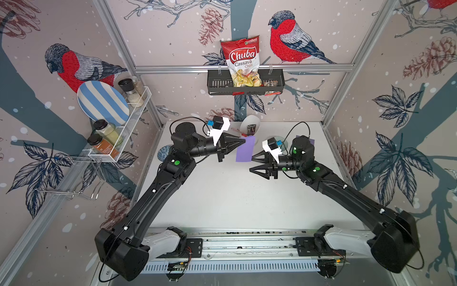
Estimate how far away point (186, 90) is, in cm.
109.2
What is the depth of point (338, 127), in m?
1.135
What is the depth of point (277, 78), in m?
0.953
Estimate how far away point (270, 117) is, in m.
1.247
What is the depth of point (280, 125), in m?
1.199
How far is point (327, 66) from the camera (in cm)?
96.3
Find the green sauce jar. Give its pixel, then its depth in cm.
(108, 131), 65.8 cm
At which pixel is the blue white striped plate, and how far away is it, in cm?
(108, 104), 74.3 cm
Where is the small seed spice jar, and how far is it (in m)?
(138, 85), 0.861 m
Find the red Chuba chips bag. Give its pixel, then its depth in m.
(242, 56), 0.815 m
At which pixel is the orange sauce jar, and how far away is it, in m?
(104, 146), 0.630 m
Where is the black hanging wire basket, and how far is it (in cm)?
(219, 81), 96.1 cm
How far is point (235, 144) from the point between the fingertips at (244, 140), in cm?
3.3
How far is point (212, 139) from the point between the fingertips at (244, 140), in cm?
10.9
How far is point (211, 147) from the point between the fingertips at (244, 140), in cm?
11.6
